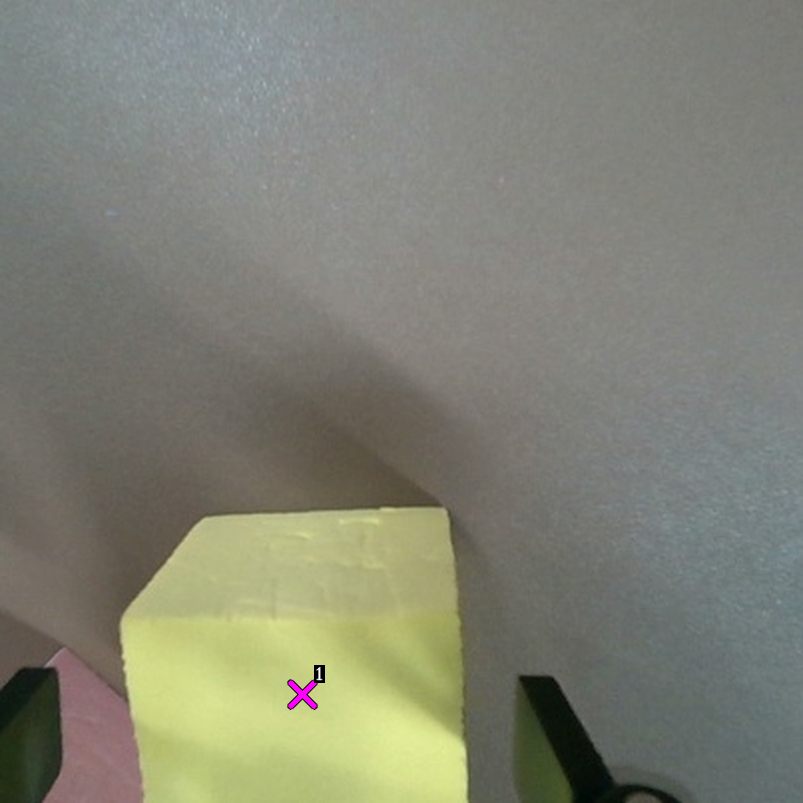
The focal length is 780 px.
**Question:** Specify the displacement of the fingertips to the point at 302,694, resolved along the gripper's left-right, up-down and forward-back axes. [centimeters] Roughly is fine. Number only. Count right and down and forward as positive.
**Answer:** (0, -1, -2)

